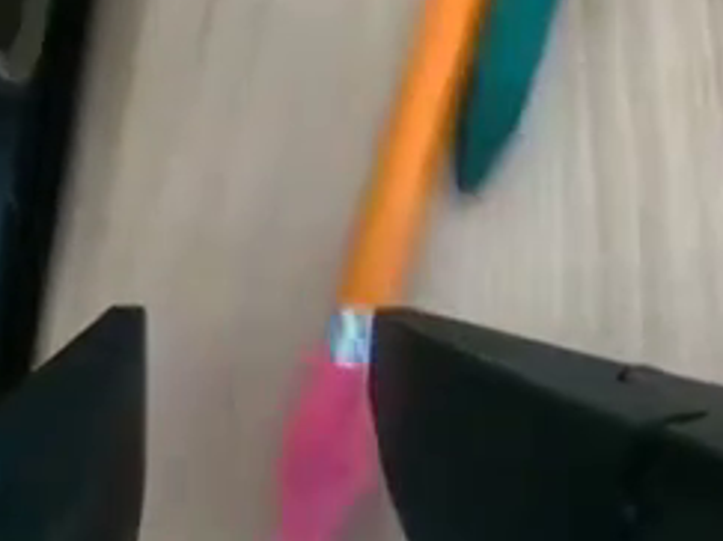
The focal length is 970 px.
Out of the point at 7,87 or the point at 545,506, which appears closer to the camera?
the point at 545,506

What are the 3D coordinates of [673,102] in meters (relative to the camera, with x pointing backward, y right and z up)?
(-0.129, 0.039, 0.022)

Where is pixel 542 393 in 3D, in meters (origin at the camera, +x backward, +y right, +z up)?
(-0.080, 0.014, -0.009)

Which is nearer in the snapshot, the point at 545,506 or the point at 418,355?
the point at 545,506

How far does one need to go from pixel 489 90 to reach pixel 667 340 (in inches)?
1.45

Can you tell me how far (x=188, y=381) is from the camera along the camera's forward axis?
0.127 m

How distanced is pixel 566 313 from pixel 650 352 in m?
0.010

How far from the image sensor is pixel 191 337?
0.419 feet

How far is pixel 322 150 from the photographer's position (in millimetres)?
131

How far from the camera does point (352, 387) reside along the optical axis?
0.122 m

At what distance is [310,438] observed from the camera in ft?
0.400

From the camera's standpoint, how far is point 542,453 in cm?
7.9

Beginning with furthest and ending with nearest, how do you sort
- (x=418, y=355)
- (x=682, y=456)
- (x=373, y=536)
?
1. (x=373, y=536)
2. (x=418, y=355)
3. (x=682, y=456)

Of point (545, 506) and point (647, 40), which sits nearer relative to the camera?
point (545, 506)

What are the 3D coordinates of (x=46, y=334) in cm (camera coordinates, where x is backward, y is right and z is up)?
(-12.9, -4.4, -0.9)

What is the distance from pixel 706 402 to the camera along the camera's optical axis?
0.072 m

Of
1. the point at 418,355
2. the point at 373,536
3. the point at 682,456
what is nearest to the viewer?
the point at 682,456

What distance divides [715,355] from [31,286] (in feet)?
0.287

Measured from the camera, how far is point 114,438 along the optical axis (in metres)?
0.075

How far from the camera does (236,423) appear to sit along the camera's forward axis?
0.126 m

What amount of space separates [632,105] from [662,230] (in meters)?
0.016

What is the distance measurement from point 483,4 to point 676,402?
0.070 meters

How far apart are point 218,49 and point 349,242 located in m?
0.034
